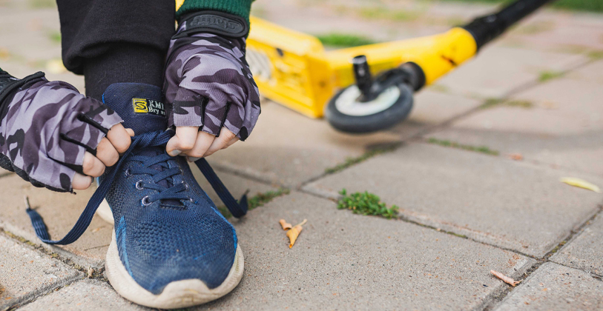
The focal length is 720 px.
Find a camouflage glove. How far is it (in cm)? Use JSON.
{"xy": [211, 75], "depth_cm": 55.8}
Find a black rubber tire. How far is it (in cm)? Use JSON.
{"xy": [373, 118], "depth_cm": 79.4}
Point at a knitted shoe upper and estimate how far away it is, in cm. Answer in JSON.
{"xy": [164, 205], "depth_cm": 54.9}
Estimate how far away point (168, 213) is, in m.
0.54
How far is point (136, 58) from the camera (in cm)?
60.0
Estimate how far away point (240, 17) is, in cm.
63.0
